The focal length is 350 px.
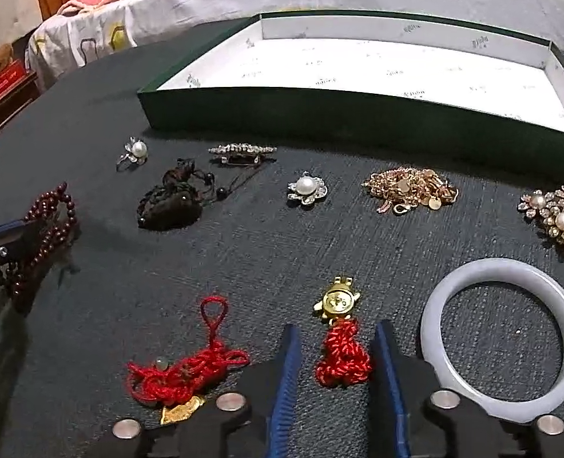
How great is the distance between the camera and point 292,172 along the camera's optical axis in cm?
19.6

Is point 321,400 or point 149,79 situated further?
point 149,79

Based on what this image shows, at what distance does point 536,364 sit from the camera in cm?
9.9

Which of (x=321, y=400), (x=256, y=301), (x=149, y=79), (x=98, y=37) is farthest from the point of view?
(x=98, y=37)

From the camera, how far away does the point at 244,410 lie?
0.072 metres

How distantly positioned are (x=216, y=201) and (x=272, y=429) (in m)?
0.140

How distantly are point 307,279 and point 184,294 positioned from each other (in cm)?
5.6

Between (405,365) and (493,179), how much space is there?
5.21 inches

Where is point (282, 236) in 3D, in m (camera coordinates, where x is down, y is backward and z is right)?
(0.003, -0.165, 0.000)

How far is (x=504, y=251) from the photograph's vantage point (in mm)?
135

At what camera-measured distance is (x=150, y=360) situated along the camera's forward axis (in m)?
0.133

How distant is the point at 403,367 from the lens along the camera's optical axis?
86mm

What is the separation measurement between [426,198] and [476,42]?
0.245m

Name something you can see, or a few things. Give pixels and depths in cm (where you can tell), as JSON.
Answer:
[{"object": "white bangle", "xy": [503, 339]}, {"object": "pearl flower brooch", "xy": [306, 189], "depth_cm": 17.5}, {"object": "bar brooch", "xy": [242, 153], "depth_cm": 20.5}, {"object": "beads", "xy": [72, 220], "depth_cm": 18.4}, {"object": "dark cord pendant", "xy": [171, 202]}, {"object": "gold watch charm", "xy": [337, 302], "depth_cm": 13.0}]

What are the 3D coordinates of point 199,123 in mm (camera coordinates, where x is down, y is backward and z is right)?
(-75, -240, -61)

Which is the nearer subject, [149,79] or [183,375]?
[183,375]

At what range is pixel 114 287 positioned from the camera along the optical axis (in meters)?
0.163

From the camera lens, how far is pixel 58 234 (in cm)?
16.8
